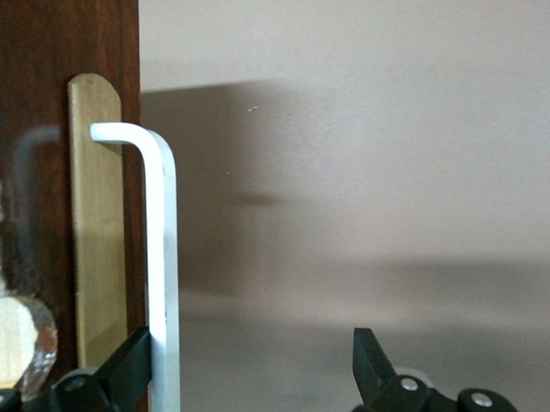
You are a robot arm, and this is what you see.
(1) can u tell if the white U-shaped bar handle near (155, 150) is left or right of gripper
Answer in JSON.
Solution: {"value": "left"}
